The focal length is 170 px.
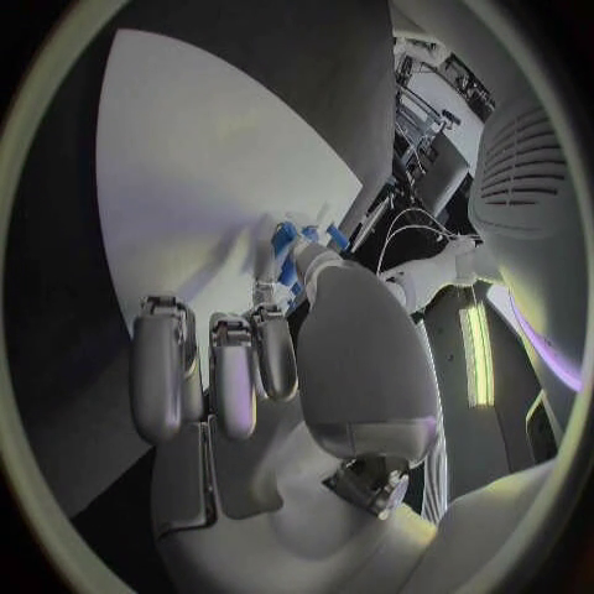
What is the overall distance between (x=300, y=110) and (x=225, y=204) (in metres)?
0.07

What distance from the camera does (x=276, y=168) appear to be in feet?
0.34

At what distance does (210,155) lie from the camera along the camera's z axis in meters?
0.06

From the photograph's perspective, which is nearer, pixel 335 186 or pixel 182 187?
pixel 182 187

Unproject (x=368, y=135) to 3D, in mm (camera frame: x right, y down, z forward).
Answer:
(102, -175, 173)

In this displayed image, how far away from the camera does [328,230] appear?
26.8 centimetres

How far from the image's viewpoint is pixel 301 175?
0.421 ft

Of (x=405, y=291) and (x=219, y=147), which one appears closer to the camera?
(x=219, y=147)

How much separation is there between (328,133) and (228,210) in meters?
0.10

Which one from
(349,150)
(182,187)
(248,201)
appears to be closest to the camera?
(182,187)

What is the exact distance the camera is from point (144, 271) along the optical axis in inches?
2.63

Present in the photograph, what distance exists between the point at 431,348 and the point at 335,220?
9.386 ft

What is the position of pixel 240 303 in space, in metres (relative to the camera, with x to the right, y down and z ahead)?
(-0.063, 0.007, 0.194)

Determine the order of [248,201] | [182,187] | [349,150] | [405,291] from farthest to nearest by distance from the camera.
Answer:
[405,291] > [349,150] > [248,201] > [182,187]

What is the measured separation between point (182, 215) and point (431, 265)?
0.55m

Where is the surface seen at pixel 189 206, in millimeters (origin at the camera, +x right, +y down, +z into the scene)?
(-52, -37, 70)

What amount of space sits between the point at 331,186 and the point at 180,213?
178 mm

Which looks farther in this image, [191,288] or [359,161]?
[359,161]

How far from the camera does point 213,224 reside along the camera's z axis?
91 millimetres

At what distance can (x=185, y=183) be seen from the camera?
0.06 m

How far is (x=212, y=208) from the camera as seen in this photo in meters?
0.08

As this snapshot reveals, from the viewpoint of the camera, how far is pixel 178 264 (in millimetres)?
86

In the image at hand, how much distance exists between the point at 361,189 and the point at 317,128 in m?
0.28
